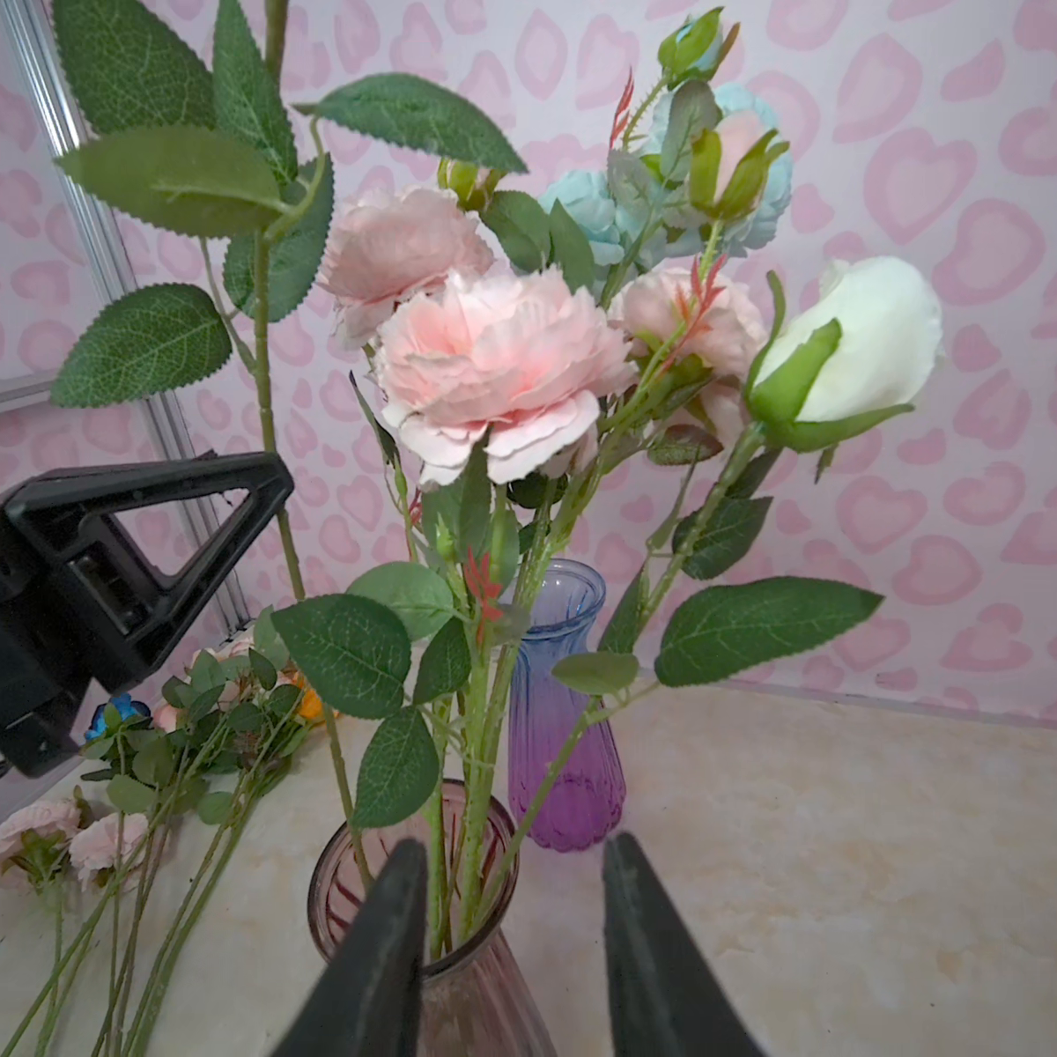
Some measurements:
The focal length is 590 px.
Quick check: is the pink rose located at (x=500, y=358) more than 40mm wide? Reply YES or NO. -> YES
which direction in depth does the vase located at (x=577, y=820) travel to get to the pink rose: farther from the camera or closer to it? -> closer
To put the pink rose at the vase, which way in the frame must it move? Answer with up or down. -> down
